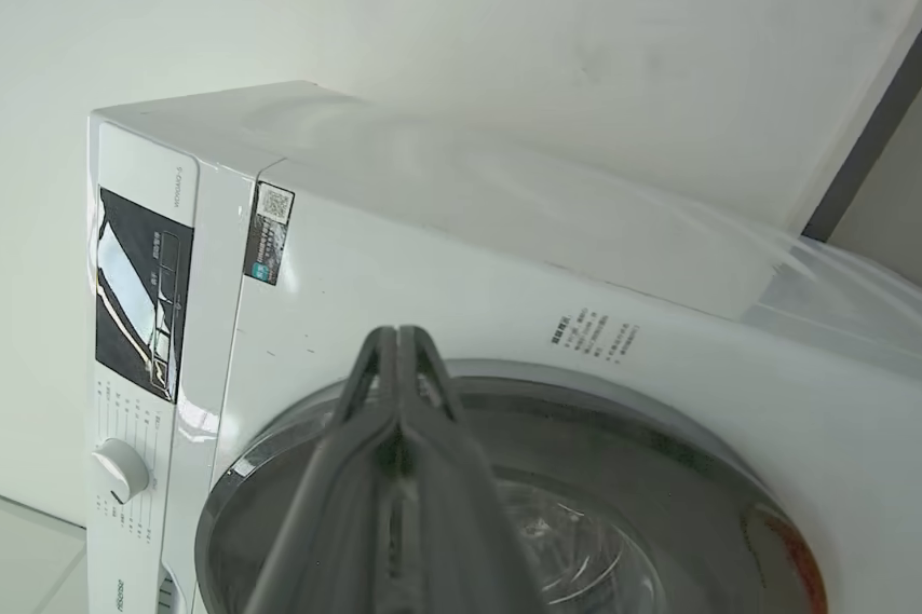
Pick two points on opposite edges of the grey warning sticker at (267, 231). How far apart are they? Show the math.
Real span ~ 6.4 cm
Endpoints: (259, 280), (276, 186)
Span in the image = sqrt((276 - 259)**2 + (280 - 186)**2) = 96 px
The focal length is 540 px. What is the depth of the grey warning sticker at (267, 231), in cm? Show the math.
Distance = focal length * real span / span in the image = 540 * 6.4 / 96 = 36.0 cm
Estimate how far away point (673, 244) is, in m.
0.47
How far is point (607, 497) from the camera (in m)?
0.36
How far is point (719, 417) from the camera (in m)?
0.34
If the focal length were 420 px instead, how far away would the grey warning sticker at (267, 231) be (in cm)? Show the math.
Distance = focal length * real span / span in the image = 420 * 6.4 / 96 = 28.0 cm
